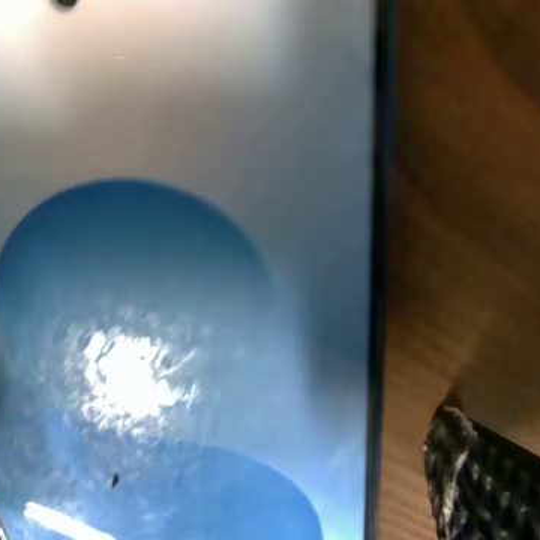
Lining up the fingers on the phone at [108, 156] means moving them one centimetre to the left and six centimetres up.
